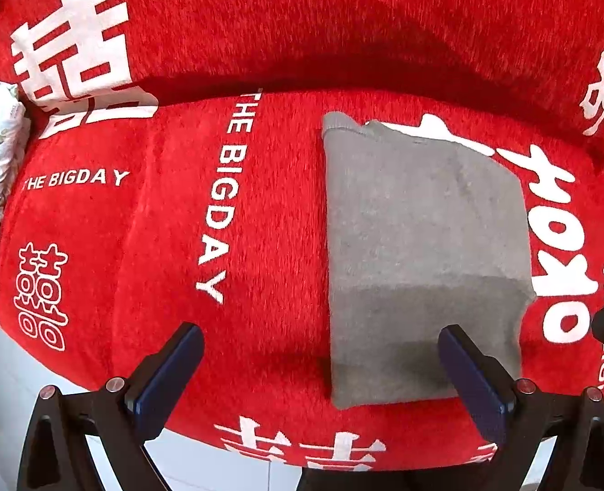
(1) Are the camera and the red sofa cover at (x=226, y=207) separated by more than 0.54 metres?
Solution: Nope.
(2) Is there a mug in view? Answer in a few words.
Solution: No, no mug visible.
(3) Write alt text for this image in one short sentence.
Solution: A folded grey cloth lies on red fabric printed with white lettering, with two dark gripper fingers in front.
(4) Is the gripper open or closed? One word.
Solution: Open
(5) Tell me which of the grey cloth at (x=421, y=248) and the spot at pixel (x=383, y=117) is more distant from the lens.
Solution: The spot at pixel (x=383, y=117).
